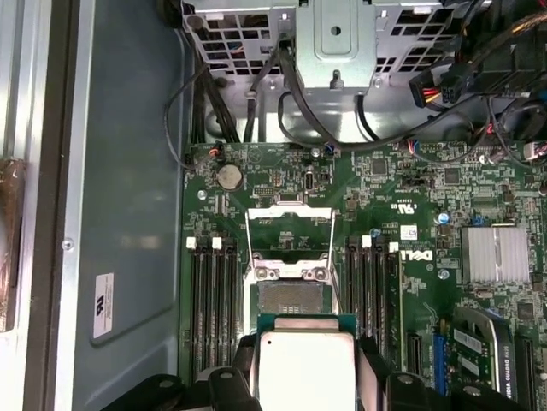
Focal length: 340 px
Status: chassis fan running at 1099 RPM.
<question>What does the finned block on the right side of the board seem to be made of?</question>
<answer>It seems to be made of silver-coloured metal.</answer>
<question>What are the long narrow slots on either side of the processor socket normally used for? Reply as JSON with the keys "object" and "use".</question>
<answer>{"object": "memory slots", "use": "holding RAM modules"}</answer>
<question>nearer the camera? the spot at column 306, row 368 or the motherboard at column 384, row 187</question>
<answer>spot at column 306, row 368</answer>
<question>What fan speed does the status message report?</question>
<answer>The status message reports a fan speed of 1099 RPM.</answer>
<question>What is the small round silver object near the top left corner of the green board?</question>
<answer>It looks like a coin cell battery.</answer>
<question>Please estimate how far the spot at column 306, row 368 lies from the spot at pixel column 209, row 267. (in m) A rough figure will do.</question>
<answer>0.15</answer>
